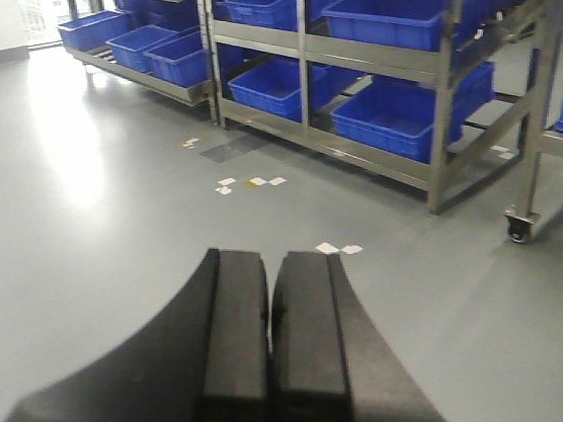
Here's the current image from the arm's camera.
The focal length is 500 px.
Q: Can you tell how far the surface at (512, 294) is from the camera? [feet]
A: 4.7
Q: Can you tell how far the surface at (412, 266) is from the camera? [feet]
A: 5.1
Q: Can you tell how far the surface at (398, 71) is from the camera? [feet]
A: 5.7
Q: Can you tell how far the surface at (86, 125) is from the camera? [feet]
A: 8.9
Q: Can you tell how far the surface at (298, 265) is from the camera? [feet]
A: 0.4
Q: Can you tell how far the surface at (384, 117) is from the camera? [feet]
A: 7.1
